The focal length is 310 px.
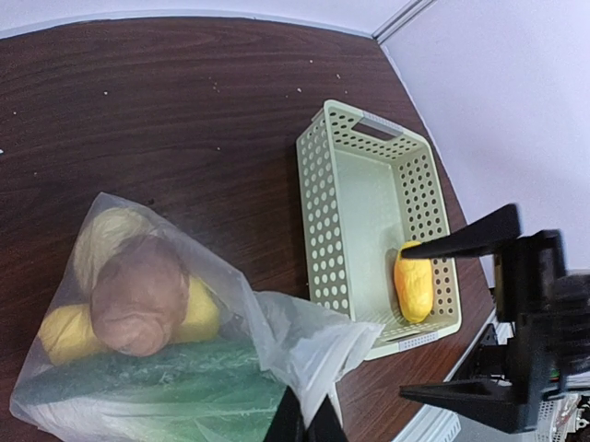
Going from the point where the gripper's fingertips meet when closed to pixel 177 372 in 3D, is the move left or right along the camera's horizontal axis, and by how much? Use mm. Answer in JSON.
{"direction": "left", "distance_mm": 87}

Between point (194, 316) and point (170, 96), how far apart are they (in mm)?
265

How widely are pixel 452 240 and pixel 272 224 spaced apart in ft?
0.748

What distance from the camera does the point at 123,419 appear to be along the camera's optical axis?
163 mm

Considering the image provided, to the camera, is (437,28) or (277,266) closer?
(277,266)

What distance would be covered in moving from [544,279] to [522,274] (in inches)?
1.21

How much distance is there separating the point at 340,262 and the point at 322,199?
77 mm

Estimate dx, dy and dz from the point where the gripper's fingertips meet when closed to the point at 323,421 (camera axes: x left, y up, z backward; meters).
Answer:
(-0.004, 0.006, 0.026)

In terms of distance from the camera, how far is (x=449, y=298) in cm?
41.0

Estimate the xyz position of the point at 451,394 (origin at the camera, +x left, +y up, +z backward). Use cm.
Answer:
(-9.2, -10.2, -15.8)

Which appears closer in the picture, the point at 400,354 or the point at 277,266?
the point at 277,266

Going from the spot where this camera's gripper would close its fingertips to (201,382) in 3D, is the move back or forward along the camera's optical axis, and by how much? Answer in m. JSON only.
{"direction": "forward", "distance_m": 0.095}

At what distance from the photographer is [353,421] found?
34.8cm

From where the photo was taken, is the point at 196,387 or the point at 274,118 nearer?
the point at 196,387

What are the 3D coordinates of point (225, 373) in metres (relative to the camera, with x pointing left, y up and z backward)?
(0.054, -0.099, -0.195)

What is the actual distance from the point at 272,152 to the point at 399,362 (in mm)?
348

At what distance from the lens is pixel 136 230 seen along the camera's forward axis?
21.7 cm

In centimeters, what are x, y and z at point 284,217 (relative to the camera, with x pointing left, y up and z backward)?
(2.2, 1.5, -37.1)

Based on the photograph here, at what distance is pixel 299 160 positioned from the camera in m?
0.391

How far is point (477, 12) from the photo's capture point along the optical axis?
0.493 m

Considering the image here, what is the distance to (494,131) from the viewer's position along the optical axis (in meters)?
0.562

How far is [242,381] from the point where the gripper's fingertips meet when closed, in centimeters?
12.4

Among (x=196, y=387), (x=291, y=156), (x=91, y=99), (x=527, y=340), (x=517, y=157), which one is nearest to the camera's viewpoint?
(x=527, y=340)

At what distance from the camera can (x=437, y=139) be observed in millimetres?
675

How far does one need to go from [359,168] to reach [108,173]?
1.137 feet

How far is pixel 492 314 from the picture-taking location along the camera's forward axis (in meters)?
0.612

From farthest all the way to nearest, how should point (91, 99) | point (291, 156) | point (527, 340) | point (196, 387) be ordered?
point (291, 156), point (91, 99), point (196, 387), point (527, 340)
